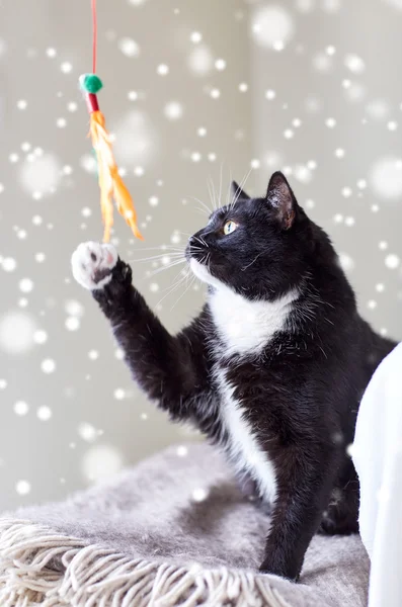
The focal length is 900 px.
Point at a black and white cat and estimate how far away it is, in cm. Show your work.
Location: (260, 358)
Endpoints: (206, 228), (330, 531)
Span in the image = √((330 - 206)² + (531 - 228)²) = 327 px
True span ≈ 26.0 cm
Distance from the camera = focal length × true span / span in the image = 900 × 26.0 / 327 = 71.6 cm
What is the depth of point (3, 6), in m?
0.85
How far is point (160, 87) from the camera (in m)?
1.00
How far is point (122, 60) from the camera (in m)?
0.95
